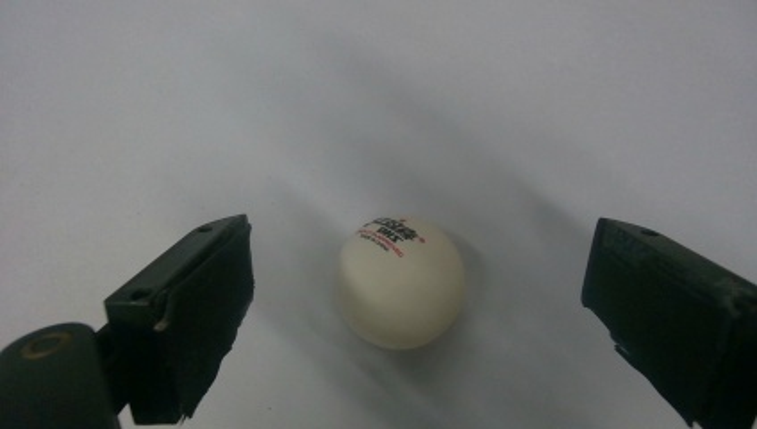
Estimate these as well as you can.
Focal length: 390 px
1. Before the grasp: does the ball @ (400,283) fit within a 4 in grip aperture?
yes
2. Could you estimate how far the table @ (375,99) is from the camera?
about 161 mm
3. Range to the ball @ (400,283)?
about 104 mm
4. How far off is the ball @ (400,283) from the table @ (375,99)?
about 87 mm
